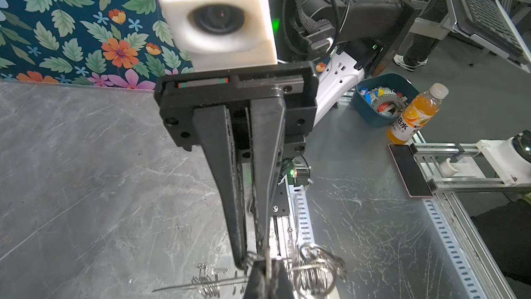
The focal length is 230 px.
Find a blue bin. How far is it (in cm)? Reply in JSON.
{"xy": [392, 81], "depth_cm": 83.9}
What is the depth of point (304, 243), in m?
0.497
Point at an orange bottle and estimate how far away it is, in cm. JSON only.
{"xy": [420, 112], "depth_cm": 63.7}
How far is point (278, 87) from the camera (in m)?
0.142
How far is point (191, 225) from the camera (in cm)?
48.6
